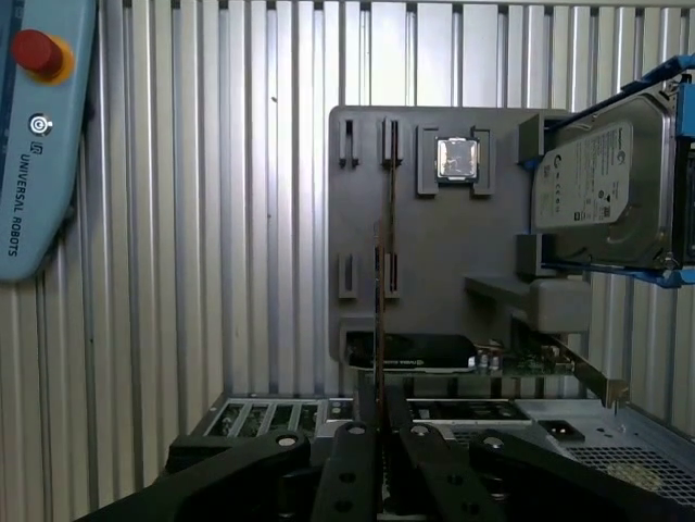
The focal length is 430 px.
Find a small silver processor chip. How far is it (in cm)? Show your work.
Position in the image: (457, 152)
Opposite edges: (457, 137), (457, 181)
Apparent size = 181 − 137 = 44 px
Physical size ≈ 3.5 cm
Distance = focal length × physical size / apparent size = 430 × 3.5 / 44 = 34.2 cm
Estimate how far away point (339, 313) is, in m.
0.363
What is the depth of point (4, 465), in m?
0.370
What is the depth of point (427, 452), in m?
0.099
